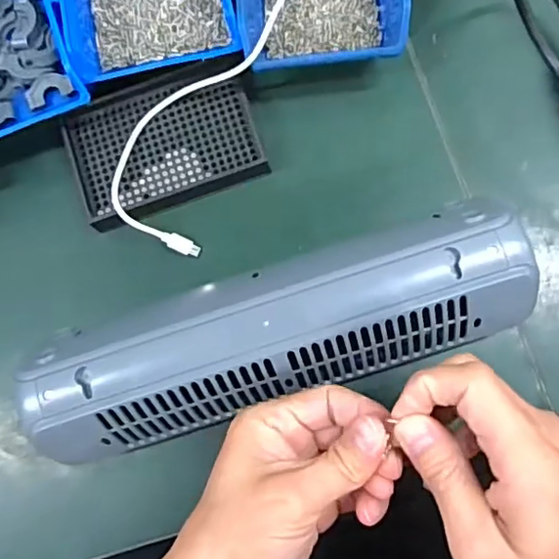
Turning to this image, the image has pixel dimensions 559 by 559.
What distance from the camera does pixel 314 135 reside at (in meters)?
0.430

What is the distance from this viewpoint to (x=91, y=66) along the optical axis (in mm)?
424

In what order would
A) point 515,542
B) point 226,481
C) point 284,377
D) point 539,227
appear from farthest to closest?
point 539,227 → point 284,377 → point 226,481 → point 515,542

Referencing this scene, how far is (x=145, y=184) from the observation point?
424 millimetres

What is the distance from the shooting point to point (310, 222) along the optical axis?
16.65 inches

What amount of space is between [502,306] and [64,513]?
32.9 centimetres

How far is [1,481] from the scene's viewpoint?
42.0 centimetres

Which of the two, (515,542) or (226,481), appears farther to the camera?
(226,481)

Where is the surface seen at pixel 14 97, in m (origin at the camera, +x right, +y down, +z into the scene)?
(-0.207, -0.142, 0.453)

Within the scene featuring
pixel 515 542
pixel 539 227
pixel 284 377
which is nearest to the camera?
pixel 515 542

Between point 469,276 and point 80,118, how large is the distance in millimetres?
301

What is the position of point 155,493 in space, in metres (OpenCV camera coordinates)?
(-0.088, 0.152, 0.413)

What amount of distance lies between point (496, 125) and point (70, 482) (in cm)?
39.7

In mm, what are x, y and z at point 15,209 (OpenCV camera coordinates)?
(-211, -56, 463)

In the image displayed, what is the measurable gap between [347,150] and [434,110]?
6.8 cm

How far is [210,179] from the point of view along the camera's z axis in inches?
16.59

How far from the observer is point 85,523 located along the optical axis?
0.413 m

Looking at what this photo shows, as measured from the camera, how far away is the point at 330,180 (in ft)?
1.395

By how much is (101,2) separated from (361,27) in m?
0.196

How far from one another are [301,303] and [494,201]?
6.83 inches

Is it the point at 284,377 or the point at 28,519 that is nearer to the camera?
the point at 284,377

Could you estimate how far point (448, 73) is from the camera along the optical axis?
42.7cm
